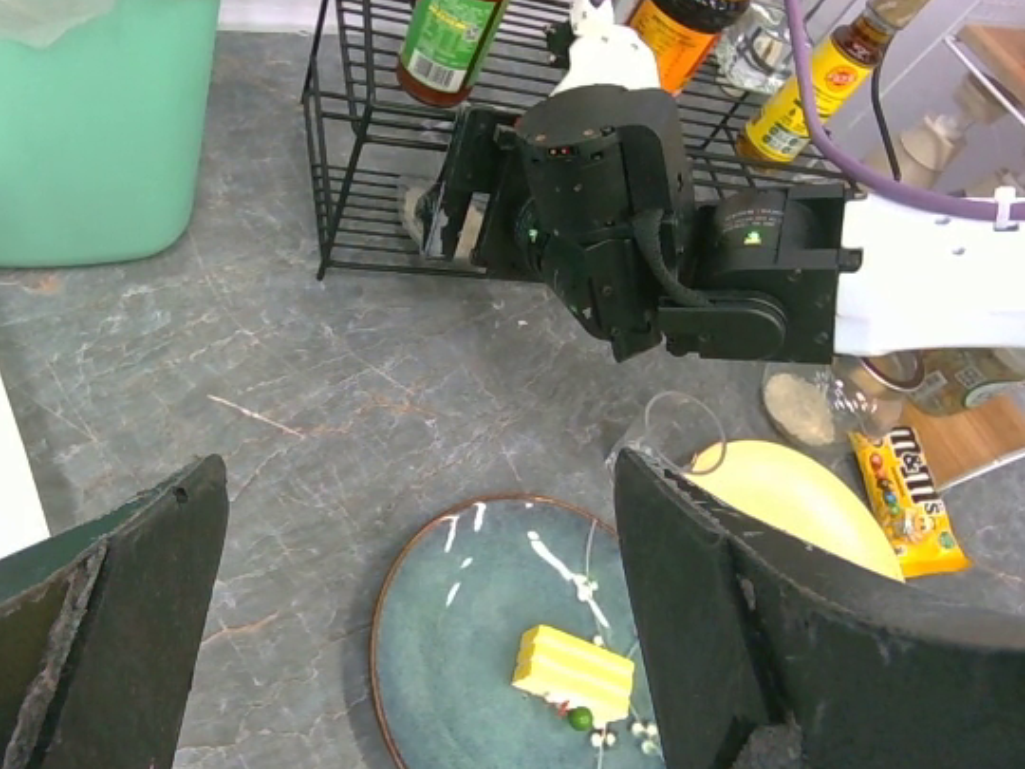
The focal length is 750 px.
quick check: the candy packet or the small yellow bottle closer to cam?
The small yellow bottle is closest.

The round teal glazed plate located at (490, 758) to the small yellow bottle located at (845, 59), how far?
About 495 millimeters.

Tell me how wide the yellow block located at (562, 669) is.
I'd put it at 38 millimeters.

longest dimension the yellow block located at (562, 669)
Around 70 millimeters, longest side.

